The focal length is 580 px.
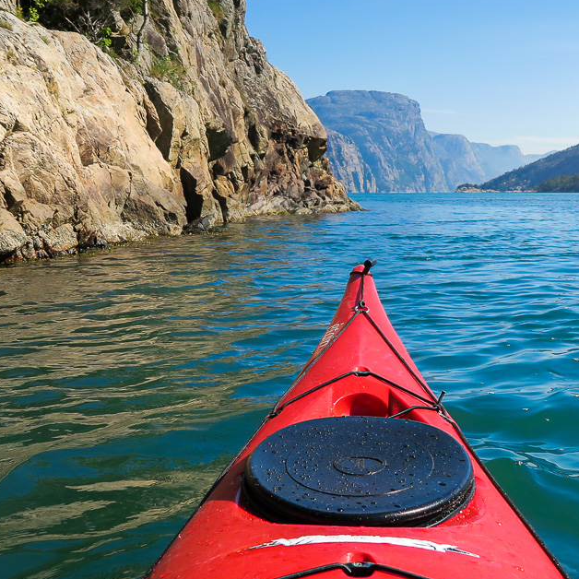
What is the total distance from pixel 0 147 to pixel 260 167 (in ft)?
67.2

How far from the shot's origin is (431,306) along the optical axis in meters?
8.61

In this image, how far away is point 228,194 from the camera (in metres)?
25.7

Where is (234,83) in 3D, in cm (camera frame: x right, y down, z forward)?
(-280, -1091, 3142)

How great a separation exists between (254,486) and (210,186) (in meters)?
20.3

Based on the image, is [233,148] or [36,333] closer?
[36,333]

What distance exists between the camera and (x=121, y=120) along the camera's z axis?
638 inches

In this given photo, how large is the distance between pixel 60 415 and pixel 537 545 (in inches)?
145

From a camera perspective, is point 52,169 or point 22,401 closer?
point 22,401

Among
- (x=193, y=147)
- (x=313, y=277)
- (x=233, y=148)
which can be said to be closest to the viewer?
(x=313, y=277)

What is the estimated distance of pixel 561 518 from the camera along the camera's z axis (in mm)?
3113

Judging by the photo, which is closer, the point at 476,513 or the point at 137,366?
the point at 476,513

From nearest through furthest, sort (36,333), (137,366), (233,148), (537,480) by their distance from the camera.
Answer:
(537,480) → (137,366) → (36,333) → (233,148)

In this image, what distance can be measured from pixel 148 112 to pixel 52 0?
4.21 metres

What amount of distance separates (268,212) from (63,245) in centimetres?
1956

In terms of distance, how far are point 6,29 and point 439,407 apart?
44.5 feet

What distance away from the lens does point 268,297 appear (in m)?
9.31

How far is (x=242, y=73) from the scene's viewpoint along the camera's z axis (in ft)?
109

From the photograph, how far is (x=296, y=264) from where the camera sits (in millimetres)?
13217

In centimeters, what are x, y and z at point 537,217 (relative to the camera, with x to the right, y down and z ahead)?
(1436, -418, 3224)

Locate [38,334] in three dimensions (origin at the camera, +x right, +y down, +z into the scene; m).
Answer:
(-2.75, 0.49, 6.91)

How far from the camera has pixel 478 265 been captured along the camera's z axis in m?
13.0

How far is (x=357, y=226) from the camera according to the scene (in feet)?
87.5
